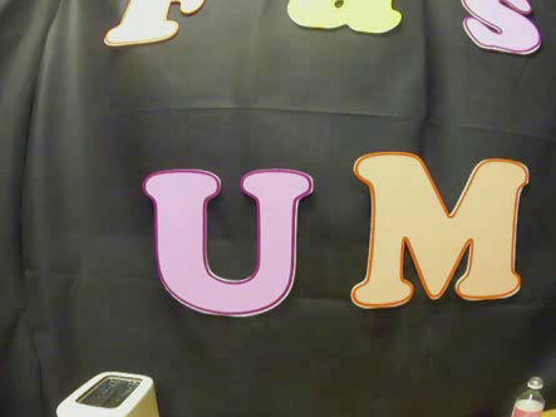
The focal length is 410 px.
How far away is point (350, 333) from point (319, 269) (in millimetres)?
150

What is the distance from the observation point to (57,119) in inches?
30.15

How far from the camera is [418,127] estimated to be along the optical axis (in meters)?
0.705

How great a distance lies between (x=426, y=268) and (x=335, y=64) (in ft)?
1.541

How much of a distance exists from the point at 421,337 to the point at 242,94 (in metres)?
0.622

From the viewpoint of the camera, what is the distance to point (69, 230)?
2.430 ft

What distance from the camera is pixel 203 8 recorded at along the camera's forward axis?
0.763 m

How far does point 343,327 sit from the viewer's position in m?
0.697

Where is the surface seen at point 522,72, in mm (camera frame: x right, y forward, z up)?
(510, 702, 354)

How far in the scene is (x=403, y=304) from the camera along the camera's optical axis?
691 millimetres

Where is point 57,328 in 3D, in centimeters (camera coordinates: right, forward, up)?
(-47.6, 72.2, -26.9)

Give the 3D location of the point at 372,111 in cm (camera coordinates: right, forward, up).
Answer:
(17.1, 71.6, 21.0)

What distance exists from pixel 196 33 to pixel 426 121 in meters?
0.506

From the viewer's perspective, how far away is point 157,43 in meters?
0.763

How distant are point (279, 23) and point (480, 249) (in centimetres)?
64.3

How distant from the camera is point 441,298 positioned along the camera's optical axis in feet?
2.251

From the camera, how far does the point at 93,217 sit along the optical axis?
29.11 inches

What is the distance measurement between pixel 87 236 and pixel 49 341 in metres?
0.276
